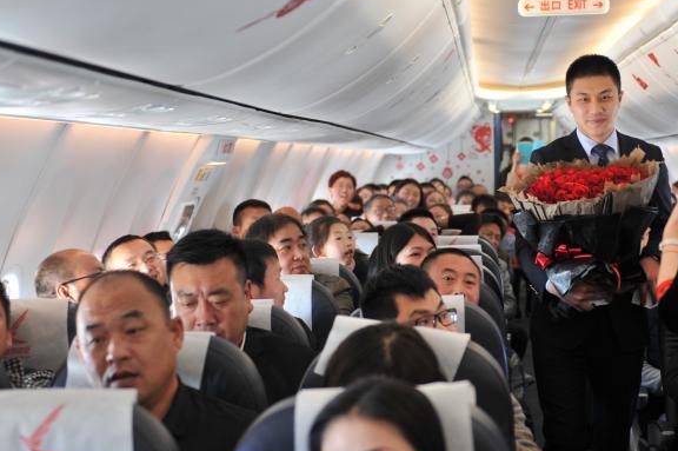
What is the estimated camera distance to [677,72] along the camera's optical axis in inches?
379

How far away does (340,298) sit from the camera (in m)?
5.50

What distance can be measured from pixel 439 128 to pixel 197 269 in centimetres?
1418

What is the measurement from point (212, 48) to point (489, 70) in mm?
13776

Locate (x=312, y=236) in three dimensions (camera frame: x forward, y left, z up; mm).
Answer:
(6876, 189, -77)

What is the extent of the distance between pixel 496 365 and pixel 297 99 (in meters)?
4.25

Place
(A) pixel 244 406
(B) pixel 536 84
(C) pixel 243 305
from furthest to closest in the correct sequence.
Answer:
(B) pixel 536 84 → (C) pixel 243 305 → (A) pixel 244 406

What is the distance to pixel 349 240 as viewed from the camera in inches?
267

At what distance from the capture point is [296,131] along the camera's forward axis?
9087mm

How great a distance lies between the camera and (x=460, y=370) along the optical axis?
2.64 metres

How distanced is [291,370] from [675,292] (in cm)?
157

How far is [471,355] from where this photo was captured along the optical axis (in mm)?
2662

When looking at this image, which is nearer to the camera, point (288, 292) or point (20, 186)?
point (288, 292)

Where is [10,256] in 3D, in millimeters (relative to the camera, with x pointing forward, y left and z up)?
(6663, 2254, -211)

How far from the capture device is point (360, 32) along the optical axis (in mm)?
5785

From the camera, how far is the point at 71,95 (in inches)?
158

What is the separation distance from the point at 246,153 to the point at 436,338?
8598mm

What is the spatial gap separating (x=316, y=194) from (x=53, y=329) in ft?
47.0

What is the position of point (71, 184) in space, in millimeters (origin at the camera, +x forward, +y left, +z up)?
(7145, 1975, 305)

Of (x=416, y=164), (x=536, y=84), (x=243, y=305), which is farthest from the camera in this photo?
(x=416, y=164)

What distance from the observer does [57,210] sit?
711cm

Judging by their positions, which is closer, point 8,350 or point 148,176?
point 8,350

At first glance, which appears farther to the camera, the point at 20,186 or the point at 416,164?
the point at 416,164
